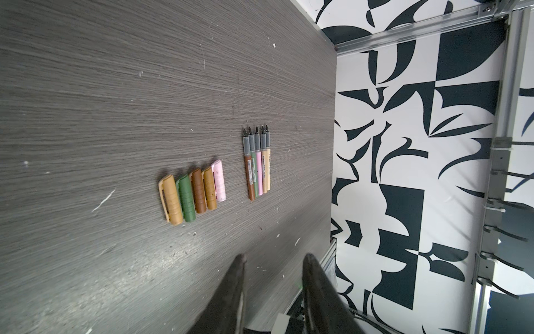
Relative to my fingers, the loose caps is on my left.
Measured along the approach axis, the fingertips are short of the loose caps by 136 millimeters.
